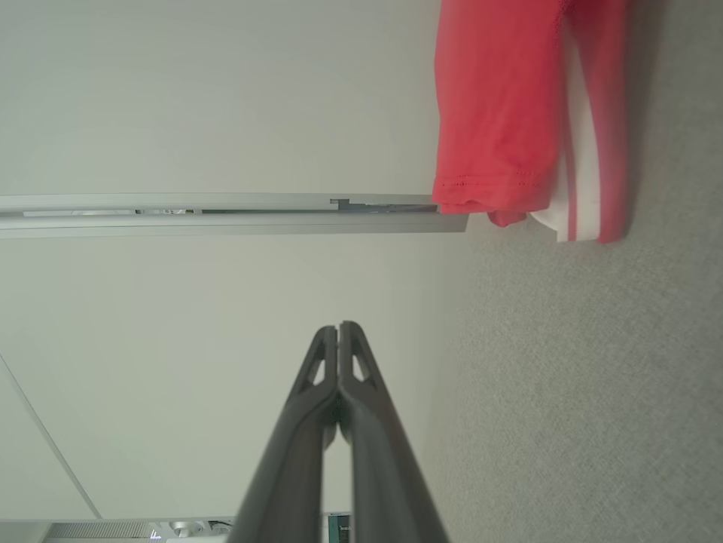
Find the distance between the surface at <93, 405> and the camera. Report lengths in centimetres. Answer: Its depth is about 77.5 cm.
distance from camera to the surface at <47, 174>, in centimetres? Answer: The surface at <47, 174> sits about 60.5 cm away.
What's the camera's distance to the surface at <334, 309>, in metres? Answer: Its depth is about 0.733 m.
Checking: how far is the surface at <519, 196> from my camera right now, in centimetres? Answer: Somewhere near 18.5 cm.
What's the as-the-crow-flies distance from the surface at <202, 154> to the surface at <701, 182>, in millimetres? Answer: That's roughly 632 mm.
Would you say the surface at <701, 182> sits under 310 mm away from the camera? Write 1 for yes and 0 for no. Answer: 1
